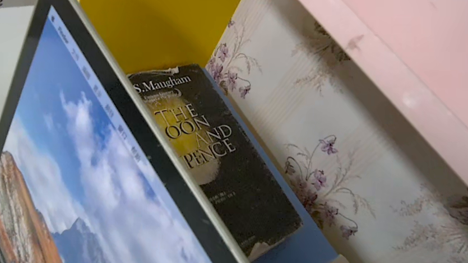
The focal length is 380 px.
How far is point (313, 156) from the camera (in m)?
0.464
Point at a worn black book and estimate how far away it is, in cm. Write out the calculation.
Location: (216, 151)
Edge pixels: (162, 70), (280, 242)
Size in the image = √((280 - 162)² + (242 - 70)²) = 209 px
Physical size ≈ 21.5 cm
Distance from the camera = focal length · physical size / size in the image = 380 · 21.5 / 209 = 39.1 cm
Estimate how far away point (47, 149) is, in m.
0.201
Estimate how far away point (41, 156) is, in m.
0.207
